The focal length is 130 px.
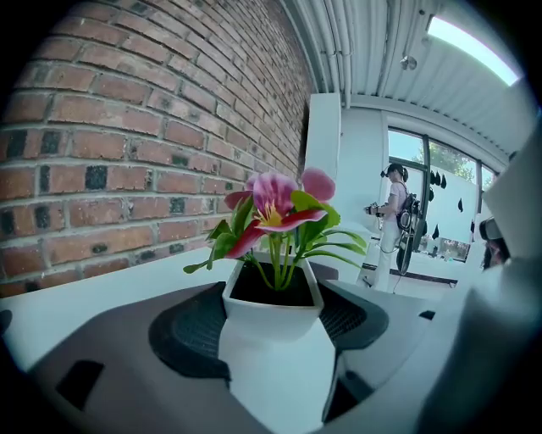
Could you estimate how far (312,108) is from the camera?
91.2cm

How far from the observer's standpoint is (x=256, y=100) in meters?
0.425

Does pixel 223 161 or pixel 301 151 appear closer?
pixel 223 161

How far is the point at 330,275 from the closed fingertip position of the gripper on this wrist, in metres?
0.910

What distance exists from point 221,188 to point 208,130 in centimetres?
17.9

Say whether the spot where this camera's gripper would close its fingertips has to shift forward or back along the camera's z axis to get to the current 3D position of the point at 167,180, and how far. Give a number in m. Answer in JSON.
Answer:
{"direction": "forward", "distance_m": 0.127}

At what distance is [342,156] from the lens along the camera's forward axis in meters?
1.760

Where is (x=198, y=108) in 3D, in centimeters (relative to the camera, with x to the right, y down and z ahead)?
(-19.0, -28.4, 24.8)

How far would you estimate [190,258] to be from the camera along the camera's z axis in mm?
271

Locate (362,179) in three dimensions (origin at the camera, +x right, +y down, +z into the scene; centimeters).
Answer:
(139.7, -58.3, 168.7)

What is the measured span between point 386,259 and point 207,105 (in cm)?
162.1

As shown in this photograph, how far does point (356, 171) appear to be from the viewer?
1.709m

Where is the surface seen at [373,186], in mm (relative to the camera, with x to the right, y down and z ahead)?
(1565, -478, 1635)

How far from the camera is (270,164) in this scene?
641 mm

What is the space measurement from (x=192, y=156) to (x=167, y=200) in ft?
0.419

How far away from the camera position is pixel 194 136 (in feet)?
0.870

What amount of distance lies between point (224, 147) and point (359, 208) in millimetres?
2030

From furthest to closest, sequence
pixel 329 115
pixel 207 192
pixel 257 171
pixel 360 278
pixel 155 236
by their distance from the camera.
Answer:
1. pixel 360 278
2. pixel 329 115
3. pixel 257 171
4. pixel 207 192
5. pixel 155 236

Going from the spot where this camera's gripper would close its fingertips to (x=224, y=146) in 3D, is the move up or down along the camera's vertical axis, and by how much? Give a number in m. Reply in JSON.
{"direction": "up", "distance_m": 0.278}

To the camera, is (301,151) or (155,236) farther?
(301,151)

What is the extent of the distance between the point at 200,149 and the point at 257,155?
10.86 inches

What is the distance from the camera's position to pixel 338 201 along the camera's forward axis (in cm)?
183.3

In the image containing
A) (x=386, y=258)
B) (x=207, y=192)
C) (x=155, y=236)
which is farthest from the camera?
(x=386, y=258)

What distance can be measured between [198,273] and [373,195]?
2.271 metres

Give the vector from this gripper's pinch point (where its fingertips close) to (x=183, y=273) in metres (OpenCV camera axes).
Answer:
(-0.186, 0.061, 0.107)

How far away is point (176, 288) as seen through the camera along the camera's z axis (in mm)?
173

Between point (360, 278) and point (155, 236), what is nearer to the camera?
point (155, 236)
